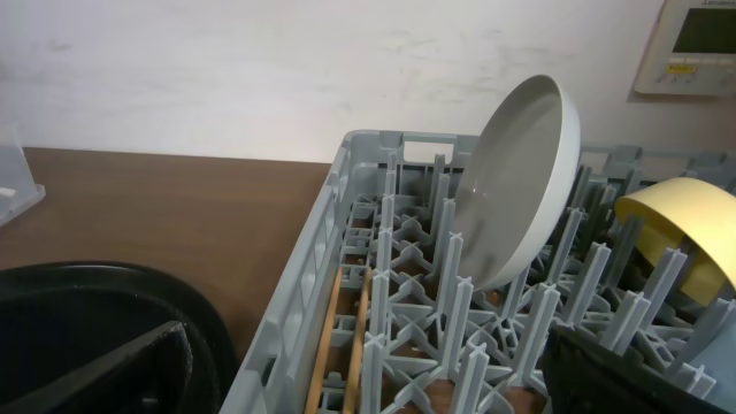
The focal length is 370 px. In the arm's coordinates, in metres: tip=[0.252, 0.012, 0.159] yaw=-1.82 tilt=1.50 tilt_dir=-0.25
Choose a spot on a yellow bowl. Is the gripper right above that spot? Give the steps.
Yellow bowl: pixel (685, 207)
Spot straight below the gripper: below the picture
Error right in the picture ≈ 0.249 m
Error up in the picture ≈ 0.186 m
Picture right, in the arm's axes = (cos(yaw), sin(yaw)) = (cos(-1.82), sin(-1.82)) = (-0.247, -0.969)
Picture up, in the arm's axes = (-sin(yaw), cos(yaw)) = (0.969, -0.247)
Move = error right × picture right + error up × picture up = 0.249 × (-0.247, -0.969) + 0.186 × (0.969, -0.247) = (0.119, -0.287) m
Goal = tip + move = (0.252, 0.012) + (0.119, -0.287) = (0.371, -0.275) m
Distance to move = √(0.119² + (-0.287)²) = 0.311 m
Lined up (within 0.02 m)? 0.311 ≥ 0.02, so no
